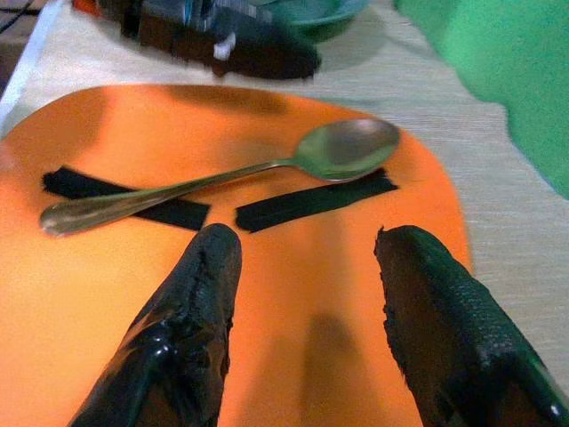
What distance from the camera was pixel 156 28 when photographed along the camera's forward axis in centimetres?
12.4

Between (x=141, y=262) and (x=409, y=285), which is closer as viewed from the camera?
(x=409, y=285)

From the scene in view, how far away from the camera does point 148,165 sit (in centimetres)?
18.3

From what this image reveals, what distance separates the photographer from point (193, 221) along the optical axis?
168 mm

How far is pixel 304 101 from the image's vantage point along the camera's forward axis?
0.749ft

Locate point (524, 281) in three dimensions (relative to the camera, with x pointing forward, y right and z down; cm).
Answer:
(16.7, 11.3, 3.4)

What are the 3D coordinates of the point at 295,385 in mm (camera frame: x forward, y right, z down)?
(127, 4, 62)

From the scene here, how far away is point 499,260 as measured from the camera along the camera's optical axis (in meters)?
0.17

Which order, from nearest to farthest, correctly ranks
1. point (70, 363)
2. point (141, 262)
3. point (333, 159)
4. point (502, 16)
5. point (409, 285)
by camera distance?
point (409, 285)
point (70, 363)
point (141, 262)
point (333, 159)
point (502, 16)

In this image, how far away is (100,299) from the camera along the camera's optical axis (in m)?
0.14

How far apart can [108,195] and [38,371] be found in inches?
3.09

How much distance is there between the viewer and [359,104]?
243 millimetres

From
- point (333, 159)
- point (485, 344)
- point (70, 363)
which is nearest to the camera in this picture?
point (485, 344)

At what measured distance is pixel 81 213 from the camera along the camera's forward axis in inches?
6.31

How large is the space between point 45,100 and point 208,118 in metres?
0.10

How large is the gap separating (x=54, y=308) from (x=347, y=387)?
4.41 inches

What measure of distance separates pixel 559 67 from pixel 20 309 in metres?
0.30

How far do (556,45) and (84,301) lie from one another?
28.8cm

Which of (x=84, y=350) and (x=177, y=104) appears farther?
(x=177, y=104)

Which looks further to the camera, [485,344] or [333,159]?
[333,159]

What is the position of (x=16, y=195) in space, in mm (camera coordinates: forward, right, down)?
(164, -123, -7)

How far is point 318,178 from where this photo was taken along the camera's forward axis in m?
0.19

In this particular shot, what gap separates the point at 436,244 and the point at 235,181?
0.12 meters
